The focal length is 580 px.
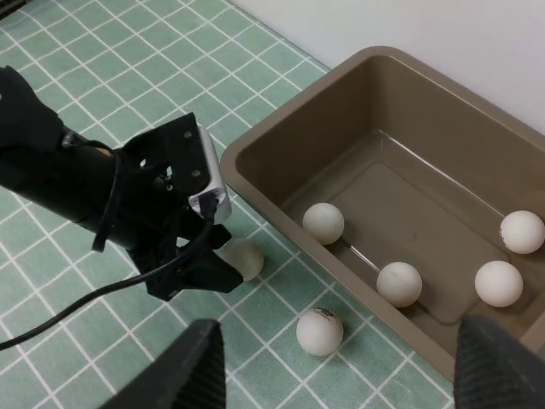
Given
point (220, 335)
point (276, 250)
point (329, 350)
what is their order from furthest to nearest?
point (276, 250) → point (329, 350) → point (220, 335)

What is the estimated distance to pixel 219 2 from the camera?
2.589 feet

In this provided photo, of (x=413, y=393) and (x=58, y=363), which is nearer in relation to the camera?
(x=413, y=393)

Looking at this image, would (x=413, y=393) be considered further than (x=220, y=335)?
Yes

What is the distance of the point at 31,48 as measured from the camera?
763mm

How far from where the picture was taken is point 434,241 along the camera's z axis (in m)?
0.550

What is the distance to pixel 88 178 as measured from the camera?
39.2 centimetres

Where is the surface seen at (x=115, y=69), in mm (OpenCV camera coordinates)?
(-189, -164, 728)

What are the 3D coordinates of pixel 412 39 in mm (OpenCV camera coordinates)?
(138, -162, 564)

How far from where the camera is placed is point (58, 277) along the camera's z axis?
1.866ft

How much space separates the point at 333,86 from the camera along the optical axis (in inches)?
21.93

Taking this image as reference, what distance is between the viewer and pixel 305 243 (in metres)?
0.460

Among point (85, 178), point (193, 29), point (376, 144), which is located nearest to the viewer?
point (85, 178)

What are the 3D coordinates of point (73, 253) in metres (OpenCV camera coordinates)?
(-0.192, 0.048, 0.583)

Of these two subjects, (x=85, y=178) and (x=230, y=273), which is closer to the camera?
(x=85, y=178)

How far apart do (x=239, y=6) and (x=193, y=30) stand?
0.073 metres

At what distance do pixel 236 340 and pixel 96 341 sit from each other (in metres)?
0.123

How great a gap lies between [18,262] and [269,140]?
269mm

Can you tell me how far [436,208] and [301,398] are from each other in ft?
0.756

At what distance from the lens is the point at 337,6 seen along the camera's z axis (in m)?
0.624

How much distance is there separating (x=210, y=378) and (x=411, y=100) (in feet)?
1.679

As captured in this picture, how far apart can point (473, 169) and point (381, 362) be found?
0.212m

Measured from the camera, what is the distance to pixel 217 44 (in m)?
0.743
